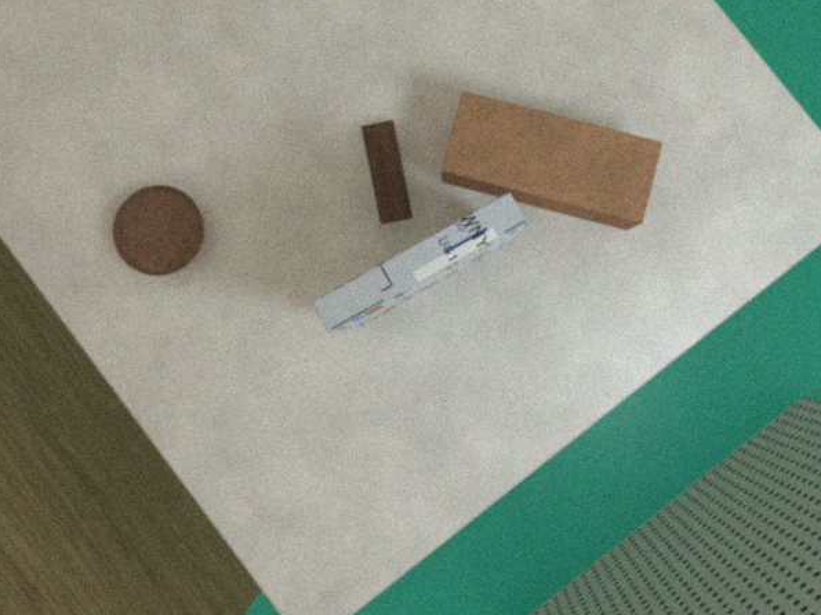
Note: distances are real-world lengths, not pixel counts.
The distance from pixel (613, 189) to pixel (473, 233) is 17.9 centimeters.
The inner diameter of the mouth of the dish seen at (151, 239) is 7.9 centimeters.
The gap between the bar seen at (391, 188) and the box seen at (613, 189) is 3.2 centimeters.
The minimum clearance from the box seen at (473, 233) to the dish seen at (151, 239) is 13.6 centimeters.
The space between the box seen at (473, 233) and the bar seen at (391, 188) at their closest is 3.8 centimeters.
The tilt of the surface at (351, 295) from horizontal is 0 deg.
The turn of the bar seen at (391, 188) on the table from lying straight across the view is 79 deg.
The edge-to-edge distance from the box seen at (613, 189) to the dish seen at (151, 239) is 21.3 centimeters.
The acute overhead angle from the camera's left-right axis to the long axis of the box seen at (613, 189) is 15 deg.
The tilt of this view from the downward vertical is 3 deg.
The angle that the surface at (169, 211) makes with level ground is 0 deg.
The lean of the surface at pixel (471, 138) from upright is 90 deg.
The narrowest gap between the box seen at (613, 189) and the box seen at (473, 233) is 2.2 centimeters.
